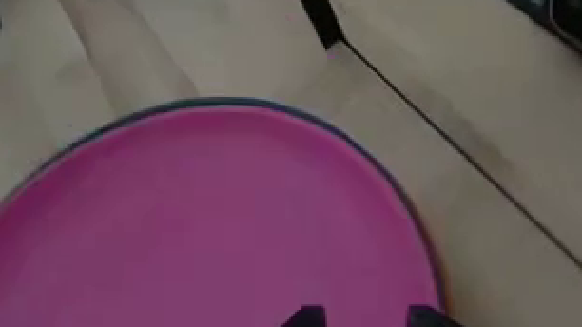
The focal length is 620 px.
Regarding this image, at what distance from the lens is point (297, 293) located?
0.701 ft

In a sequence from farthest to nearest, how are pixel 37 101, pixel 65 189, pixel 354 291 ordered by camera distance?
pixel 37 101
pixel 65 189
pixel 354 291

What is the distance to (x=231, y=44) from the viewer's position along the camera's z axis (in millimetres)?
368

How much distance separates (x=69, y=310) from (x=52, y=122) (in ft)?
0.630

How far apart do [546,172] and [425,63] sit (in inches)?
3.34

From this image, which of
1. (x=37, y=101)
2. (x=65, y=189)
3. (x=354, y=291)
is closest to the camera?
(x=354, y=291)

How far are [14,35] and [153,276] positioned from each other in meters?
0.321

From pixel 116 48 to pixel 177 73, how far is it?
67mm

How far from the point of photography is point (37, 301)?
24.7 cm

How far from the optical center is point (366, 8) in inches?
13.56

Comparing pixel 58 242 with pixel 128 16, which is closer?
pixel 58 242

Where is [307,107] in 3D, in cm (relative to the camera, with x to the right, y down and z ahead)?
(0.9, -2.8, 31.9)

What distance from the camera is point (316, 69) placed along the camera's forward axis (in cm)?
32.8

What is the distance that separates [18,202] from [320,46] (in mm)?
172

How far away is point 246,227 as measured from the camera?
0.228 meters

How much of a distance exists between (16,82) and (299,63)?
0.230 metres

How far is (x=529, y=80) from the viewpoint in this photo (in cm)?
27.8

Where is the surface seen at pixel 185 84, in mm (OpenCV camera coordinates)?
(-61, -45, 367)

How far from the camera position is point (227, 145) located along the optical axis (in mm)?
230

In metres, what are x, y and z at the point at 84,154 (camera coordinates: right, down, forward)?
(-0.081, -0.003, 0.247)

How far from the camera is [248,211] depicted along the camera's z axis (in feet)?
0.748

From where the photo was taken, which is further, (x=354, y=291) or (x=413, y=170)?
(x=413, y=170)
